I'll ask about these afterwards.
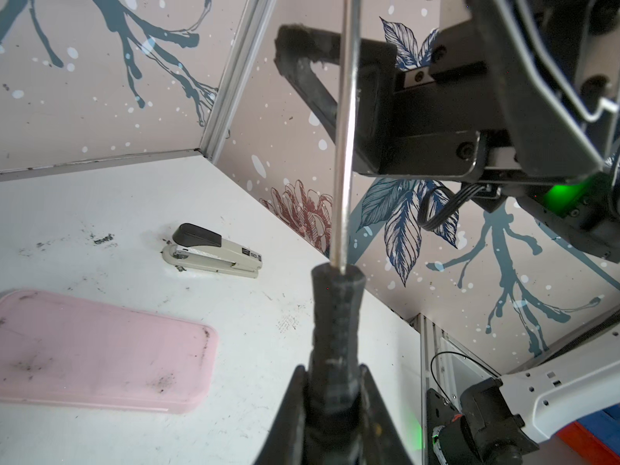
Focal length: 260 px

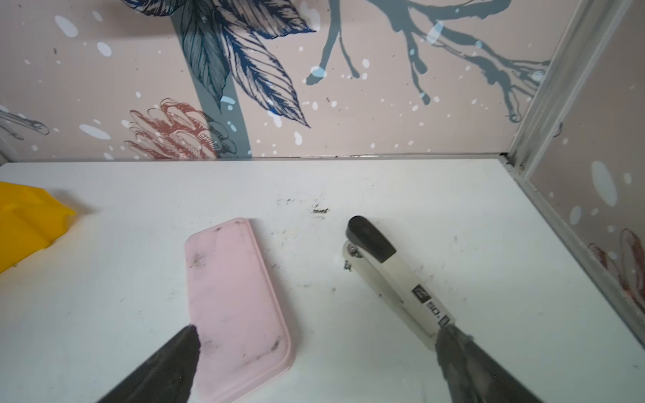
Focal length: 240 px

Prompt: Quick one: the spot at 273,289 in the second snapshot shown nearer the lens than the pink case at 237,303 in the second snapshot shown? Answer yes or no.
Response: No.

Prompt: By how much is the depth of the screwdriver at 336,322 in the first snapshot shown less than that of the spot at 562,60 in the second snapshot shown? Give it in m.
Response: 0.316 m.

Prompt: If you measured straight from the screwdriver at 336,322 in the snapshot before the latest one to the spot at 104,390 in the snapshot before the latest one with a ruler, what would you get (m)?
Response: 0.294 m.

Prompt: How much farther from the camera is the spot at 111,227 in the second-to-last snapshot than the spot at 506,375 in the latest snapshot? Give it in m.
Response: 0.350 m.

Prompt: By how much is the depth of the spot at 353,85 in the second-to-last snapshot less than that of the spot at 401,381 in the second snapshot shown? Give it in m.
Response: 0.167 m.

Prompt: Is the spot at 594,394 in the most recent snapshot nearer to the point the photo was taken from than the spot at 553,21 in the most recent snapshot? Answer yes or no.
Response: Yes.

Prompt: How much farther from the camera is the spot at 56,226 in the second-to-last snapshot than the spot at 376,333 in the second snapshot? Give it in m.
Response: 0.115 m.

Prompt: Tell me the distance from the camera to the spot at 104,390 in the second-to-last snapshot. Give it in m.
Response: 0.258 m.

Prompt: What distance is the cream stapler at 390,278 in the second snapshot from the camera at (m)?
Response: 0.262 m.

